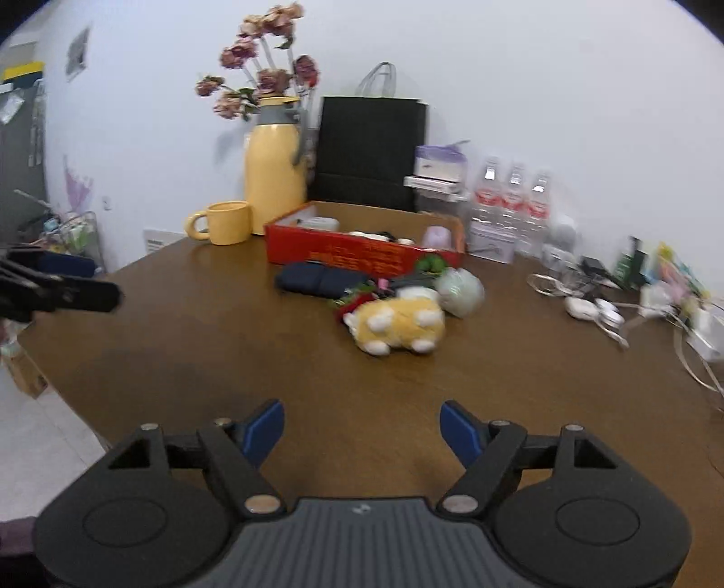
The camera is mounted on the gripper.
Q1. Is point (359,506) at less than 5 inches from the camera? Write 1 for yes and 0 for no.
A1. 1

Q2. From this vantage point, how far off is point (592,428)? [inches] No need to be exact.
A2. 11 inches

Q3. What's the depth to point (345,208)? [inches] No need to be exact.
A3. 28 inches

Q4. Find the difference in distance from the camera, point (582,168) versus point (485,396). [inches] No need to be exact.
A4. 11 inches

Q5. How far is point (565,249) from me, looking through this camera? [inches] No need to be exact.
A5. 27 inches

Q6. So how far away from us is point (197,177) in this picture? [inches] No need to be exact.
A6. 41 inches

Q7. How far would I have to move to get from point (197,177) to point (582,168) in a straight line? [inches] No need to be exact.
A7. 48 inches

